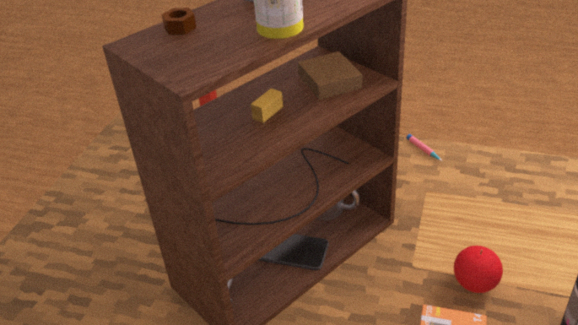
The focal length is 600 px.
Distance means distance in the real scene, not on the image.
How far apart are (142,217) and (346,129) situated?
1.482 ft

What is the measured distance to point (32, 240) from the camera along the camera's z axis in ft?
3.891

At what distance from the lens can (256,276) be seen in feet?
3.486

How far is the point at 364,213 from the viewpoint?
1.166m

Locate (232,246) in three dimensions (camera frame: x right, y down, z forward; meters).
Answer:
(-0.086, 0.126, 0.910)

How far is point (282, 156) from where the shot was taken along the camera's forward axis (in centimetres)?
83.2

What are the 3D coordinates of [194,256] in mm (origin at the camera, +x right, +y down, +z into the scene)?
(-140, 139, 890)

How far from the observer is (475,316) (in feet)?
3.000

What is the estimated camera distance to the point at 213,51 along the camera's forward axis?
741mm

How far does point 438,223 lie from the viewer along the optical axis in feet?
3.773

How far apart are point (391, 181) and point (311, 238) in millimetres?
181

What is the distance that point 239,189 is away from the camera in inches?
39.73

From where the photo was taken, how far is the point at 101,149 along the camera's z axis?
4.607 ft

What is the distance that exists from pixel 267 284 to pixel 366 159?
0.910 ft

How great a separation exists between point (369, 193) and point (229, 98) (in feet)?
1.195

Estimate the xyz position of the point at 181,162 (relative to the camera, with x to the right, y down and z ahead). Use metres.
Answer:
(-0.135, 0.000, 0.752)
